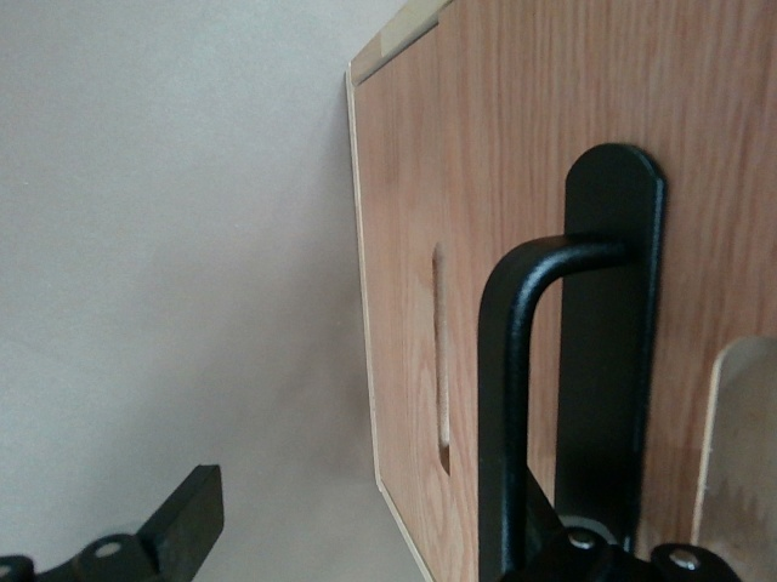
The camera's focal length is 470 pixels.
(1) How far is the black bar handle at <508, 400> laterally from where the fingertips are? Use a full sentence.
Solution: With respect to the gripper tips, the lateral displacement of the black bar handle at <508, 400> is 3.7 cm to the right.
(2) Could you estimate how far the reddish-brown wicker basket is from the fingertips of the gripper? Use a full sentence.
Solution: No reddish-brown wicker basket in view, so I can't say.
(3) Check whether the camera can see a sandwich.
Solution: nope
